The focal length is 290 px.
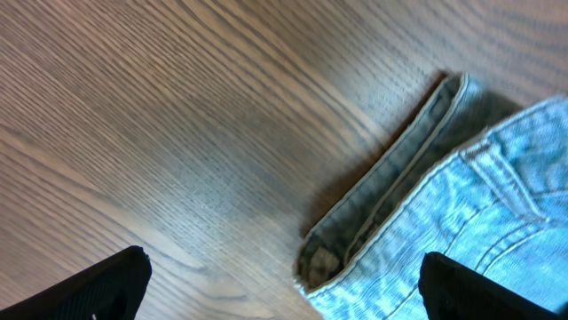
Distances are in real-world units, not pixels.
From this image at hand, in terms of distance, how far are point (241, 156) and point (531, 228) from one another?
16.7cm

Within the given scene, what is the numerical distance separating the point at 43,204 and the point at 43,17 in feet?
0.43

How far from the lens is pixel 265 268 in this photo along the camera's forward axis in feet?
0.71

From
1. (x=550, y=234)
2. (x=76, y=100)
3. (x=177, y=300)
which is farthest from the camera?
(x=177, y=300)

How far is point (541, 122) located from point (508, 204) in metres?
0.04

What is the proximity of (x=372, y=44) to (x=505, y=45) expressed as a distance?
0.08 m

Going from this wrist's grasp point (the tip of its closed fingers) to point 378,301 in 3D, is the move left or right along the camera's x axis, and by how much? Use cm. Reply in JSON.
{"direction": "right", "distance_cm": 4.9}

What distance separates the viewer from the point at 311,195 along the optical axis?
19.7 centimetres

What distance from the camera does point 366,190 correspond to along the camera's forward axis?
0.19 m

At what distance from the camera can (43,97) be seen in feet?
0.63

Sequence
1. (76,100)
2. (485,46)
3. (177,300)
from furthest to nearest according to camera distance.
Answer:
1. (177,300)
2. (76,100)
3. (485,46)

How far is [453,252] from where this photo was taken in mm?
154

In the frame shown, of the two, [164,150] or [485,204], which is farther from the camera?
[164,150]

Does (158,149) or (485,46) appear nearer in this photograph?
(485,46)

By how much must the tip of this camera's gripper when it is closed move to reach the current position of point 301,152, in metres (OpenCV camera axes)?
(0.012, -0.039, 0.095)

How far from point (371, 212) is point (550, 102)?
0.11 m

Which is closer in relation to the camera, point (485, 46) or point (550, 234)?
point (550, 234)

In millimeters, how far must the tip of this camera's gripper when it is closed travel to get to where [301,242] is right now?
116

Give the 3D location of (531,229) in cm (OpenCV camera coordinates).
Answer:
(12.7, 3.5, 14.7)

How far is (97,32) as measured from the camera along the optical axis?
17.8 cm

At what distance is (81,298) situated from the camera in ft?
0.21

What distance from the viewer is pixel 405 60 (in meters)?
0.17

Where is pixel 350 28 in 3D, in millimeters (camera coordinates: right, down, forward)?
(38, -78, 168)

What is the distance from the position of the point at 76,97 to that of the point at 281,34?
0.14 m

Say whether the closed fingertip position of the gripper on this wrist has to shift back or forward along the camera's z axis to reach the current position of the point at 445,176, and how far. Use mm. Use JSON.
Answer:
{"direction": "forward", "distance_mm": 46}

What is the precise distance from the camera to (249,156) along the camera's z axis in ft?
0.63

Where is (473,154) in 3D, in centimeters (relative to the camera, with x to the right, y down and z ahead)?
(8.7, -0.3, 13.3)
